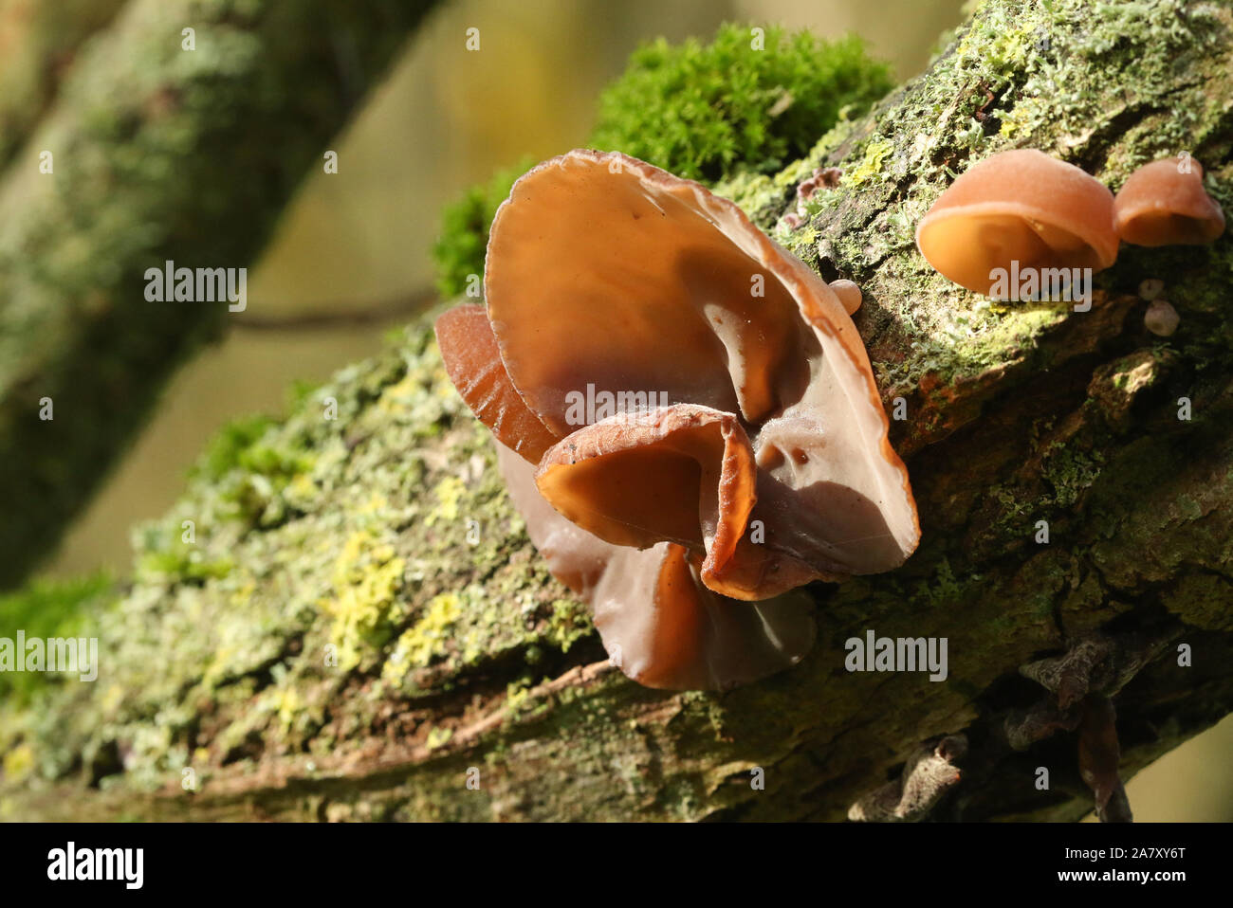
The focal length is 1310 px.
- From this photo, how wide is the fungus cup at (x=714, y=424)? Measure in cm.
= 5.0
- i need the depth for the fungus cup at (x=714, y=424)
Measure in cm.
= 15.7
